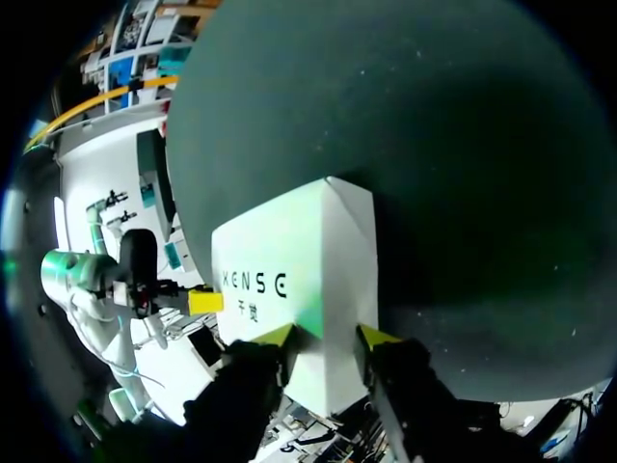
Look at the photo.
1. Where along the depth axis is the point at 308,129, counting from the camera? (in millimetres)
135
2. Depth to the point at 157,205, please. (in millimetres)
1271
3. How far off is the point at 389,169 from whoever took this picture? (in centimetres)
11.0
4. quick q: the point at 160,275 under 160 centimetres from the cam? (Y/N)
N.
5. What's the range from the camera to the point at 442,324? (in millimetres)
120
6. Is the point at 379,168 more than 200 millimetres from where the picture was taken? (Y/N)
N.
